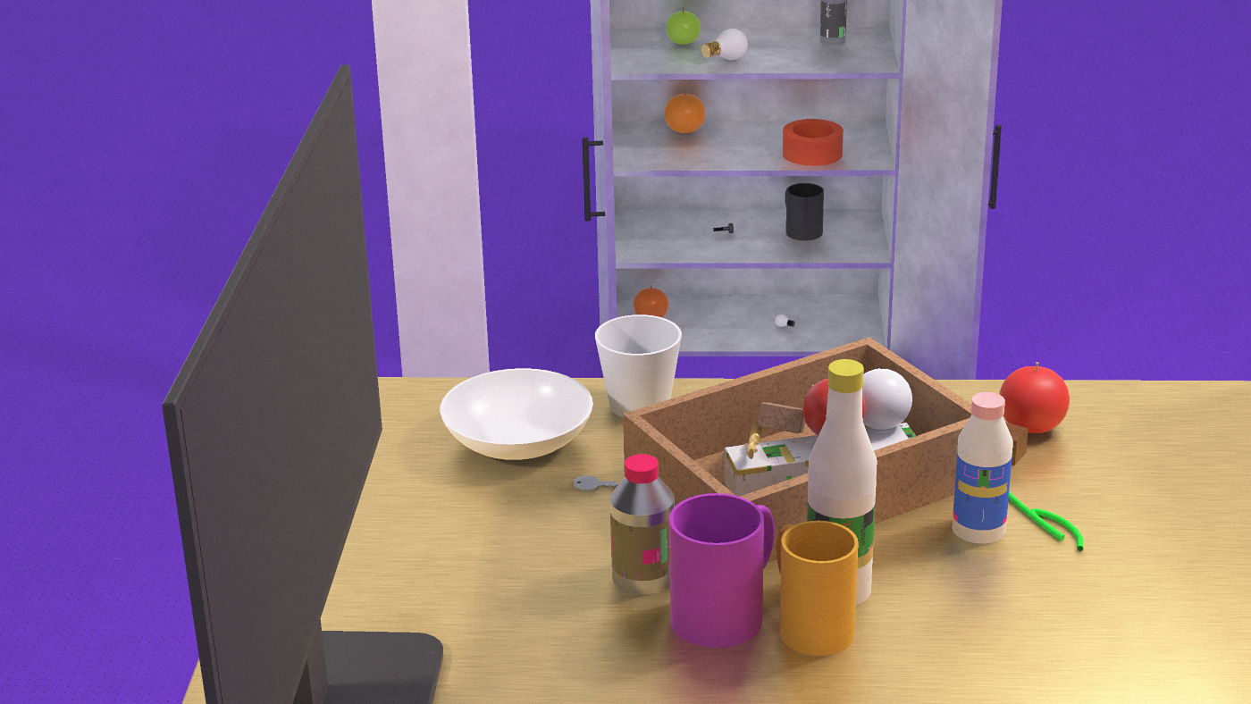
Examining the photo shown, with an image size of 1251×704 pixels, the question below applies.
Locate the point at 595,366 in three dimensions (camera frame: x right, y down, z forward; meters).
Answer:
(-0.057, 0.028, 3.845)

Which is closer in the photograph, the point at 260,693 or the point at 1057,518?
the point at 260,693

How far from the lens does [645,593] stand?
6.095 feet

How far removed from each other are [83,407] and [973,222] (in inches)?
64.94

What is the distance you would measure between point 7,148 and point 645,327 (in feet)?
10.239

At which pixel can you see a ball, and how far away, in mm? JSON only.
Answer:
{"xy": [885, 398], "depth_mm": 1988}

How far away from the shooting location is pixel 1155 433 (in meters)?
2.092

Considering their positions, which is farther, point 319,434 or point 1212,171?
point 1212,171

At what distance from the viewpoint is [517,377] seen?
2.153 metres

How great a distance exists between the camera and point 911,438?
1.948 meters

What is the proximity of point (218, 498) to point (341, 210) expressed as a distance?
44.3 centimetres

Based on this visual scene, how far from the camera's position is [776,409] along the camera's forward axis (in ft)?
6.557

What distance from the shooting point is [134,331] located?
4.010 meters

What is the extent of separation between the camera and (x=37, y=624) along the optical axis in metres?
3.148

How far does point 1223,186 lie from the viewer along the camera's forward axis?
4526 millimetres

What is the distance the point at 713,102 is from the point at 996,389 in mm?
1798

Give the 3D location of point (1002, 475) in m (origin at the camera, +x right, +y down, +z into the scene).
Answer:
(0.350, 0.115, 1.889)

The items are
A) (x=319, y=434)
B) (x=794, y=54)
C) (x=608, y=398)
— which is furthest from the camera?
(x=794, y=54)
